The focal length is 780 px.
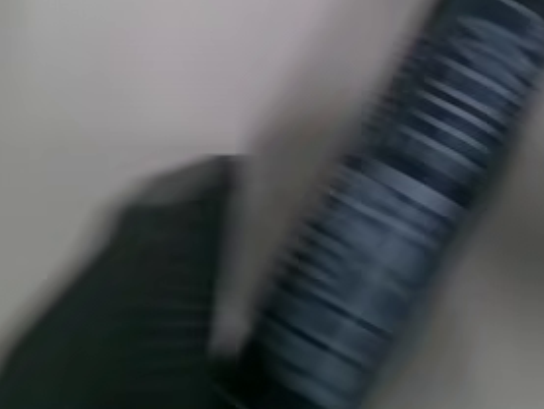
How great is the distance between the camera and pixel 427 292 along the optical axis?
3.58 inches

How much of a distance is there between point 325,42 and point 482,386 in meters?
0.050

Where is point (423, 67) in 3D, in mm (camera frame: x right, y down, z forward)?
(18, -16, 90)

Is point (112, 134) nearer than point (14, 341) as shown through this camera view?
No

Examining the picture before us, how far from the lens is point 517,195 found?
10.0cm

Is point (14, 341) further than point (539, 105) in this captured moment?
No

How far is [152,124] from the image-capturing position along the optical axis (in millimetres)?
110

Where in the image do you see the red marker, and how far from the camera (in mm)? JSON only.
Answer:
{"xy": [462, 101], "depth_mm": 88}

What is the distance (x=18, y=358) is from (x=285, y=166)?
0.047 metres

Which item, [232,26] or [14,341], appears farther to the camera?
[232,26]

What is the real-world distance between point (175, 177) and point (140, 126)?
0.060 ft

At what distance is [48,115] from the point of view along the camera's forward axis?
0.371 feet

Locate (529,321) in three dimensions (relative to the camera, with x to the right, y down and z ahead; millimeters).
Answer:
(33, 15, 99)

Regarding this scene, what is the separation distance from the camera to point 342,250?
8.9 cm

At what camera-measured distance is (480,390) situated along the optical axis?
99mm

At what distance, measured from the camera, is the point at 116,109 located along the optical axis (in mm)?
111

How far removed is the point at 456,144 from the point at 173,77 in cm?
4.3

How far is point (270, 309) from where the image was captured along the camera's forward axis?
0.091 metres
